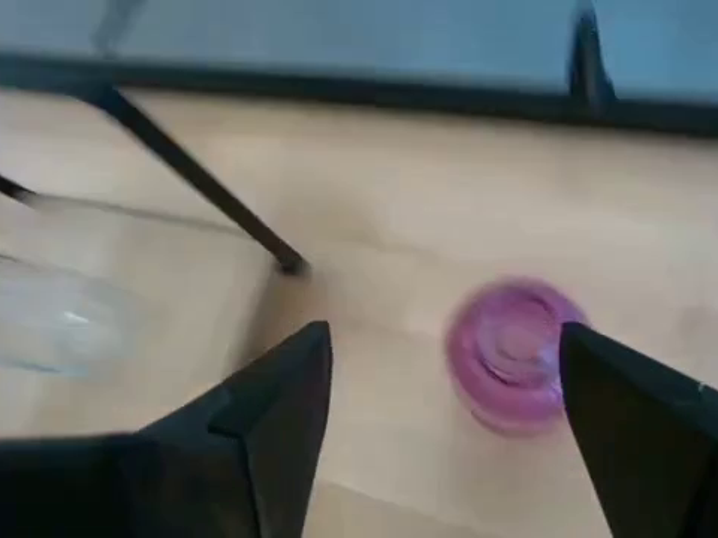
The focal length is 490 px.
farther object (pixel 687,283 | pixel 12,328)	pixel 12,328
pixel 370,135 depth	13.6 inches
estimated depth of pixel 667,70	11.5 inches
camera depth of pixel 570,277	10.8 inches
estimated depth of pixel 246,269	11.3 inches
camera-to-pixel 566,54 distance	13.4 inches
